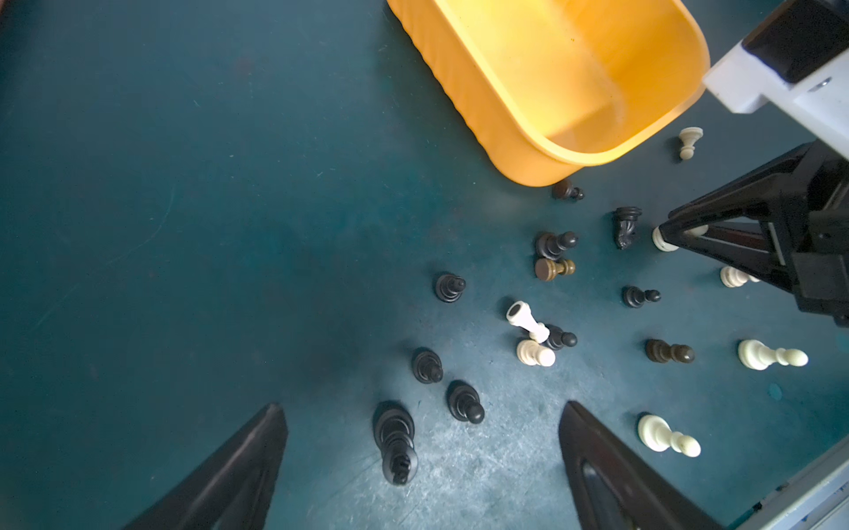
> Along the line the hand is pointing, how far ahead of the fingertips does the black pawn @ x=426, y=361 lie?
7.8 centimeters
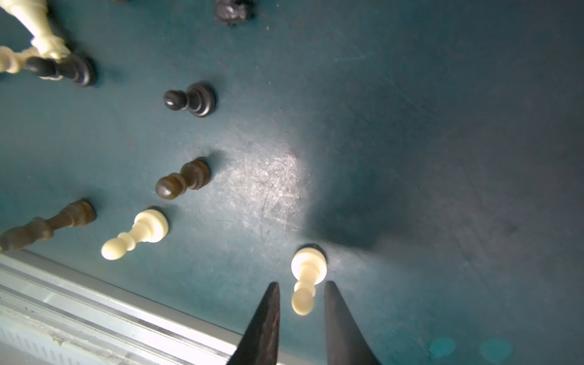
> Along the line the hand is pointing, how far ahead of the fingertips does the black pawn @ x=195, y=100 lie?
4.6 centimeters
